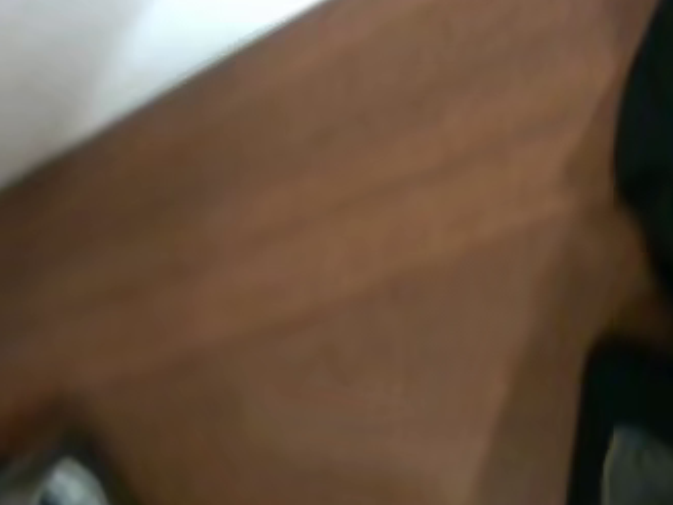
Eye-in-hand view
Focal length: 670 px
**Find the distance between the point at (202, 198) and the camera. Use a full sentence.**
The camera is separated from the point at (202, 198) by 37.3 centimetres.

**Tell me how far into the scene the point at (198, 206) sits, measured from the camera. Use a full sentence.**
The z-distance from the camera to the point at (198, 206) is 37.3 centimetres.

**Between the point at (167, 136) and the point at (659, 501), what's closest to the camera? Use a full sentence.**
From the camera's viewpoint, the closer of the point at (167, 136) and the point at (659, 501) is the point at (659, 501).

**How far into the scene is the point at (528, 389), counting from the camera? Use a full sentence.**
Relative to the camera, the point at (528, 389) sits at a depth of 29.2 centimetres.

